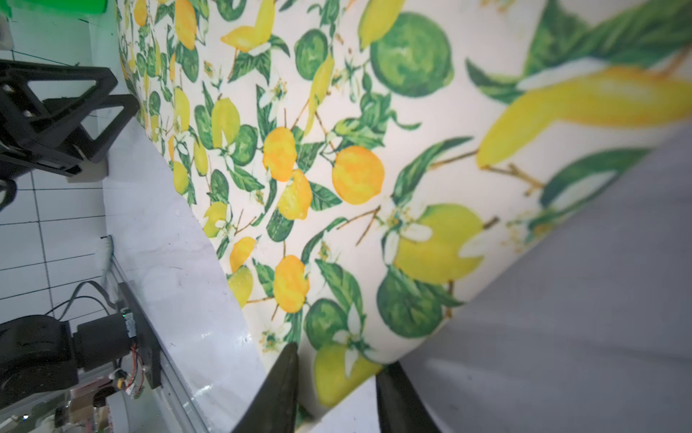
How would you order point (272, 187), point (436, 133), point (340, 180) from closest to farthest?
point (436, 133)
point (340, 180)
point (272, 187)

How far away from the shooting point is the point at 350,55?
3.09 inches

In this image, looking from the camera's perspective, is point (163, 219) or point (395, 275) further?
point (163, 219)

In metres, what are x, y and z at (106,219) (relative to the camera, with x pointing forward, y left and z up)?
(0.507, 0.483, -0.008)

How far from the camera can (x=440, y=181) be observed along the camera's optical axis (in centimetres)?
6.4

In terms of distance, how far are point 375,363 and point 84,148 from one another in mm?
344

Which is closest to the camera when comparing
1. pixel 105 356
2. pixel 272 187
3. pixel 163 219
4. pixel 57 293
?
pixel 272 187

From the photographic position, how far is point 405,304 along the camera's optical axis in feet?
0.242

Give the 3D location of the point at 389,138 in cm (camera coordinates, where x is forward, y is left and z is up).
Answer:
(7.2, -1.6, 2.1)

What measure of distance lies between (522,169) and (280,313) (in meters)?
0.103

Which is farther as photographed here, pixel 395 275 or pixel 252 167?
pixel 252 167

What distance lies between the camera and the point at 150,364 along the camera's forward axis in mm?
324

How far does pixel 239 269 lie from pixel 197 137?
90mm

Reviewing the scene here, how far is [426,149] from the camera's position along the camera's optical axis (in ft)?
0.215

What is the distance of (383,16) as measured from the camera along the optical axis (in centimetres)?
7.0

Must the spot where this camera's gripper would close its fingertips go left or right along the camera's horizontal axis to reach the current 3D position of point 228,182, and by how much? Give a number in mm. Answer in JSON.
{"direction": "left", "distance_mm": 61}

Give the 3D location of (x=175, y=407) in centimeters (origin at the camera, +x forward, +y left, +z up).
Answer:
(30.0, 20.1, -22.5)

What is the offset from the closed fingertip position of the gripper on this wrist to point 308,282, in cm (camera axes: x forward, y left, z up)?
(0.5, 1.1, 2.4)

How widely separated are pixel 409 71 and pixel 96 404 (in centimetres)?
90.8

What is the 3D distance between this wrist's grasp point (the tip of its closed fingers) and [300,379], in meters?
0.016

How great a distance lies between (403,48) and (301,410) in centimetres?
11.8

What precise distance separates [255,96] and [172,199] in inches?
7.15

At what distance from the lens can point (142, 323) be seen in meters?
0.343

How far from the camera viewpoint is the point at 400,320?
2.94 inches

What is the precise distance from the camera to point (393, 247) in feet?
0.245

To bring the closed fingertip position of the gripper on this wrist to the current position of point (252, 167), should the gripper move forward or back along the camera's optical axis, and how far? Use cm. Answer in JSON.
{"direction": "forward", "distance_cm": 2.8}

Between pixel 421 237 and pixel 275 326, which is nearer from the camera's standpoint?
pixel 421 237
